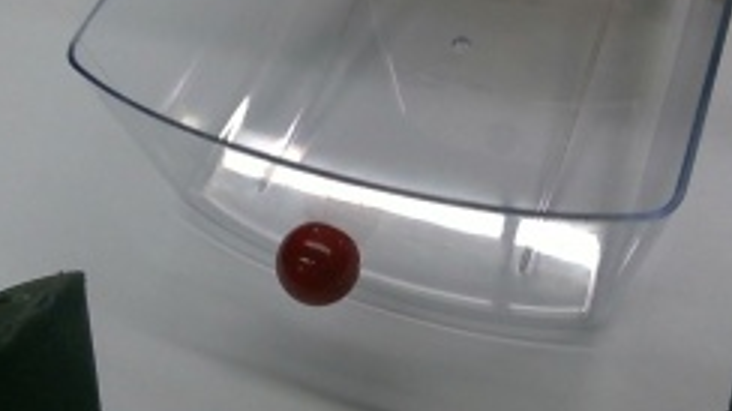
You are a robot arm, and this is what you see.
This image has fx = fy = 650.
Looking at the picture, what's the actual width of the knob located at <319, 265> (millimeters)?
roughly 18 millimeters
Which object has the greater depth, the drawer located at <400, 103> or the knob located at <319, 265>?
Farther: the drawer
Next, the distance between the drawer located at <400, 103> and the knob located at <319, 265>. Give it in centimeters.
I get 8.4 centimeters.
